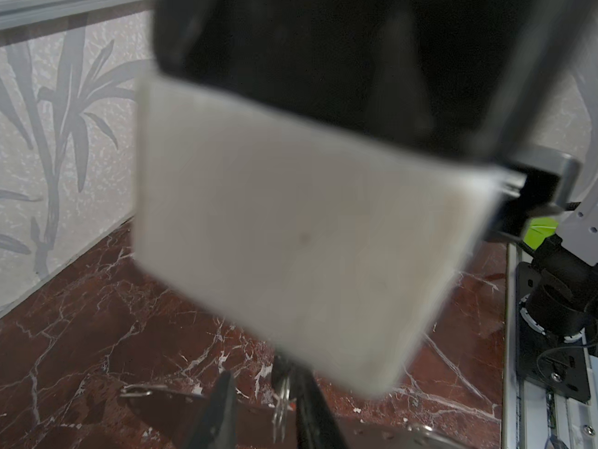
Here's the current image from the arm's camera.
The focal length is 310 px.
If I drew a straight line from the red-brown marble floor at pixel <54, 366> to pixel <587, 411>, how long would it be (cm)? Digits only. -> 69.0
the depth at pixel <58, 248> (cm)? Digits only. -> 57.2
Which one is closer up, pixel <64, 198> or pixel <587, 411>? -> pixel <587, 411>
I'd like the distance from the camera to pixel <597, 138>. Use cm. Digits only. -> 61.0
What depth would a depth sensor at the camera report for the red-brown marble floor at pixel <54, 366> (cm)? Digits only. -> 42.5
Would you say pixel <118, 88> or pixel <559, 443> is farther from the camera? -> pixel <118, 88>
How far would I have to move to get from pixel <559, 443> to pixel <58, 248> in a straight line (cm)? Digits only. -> 80.6
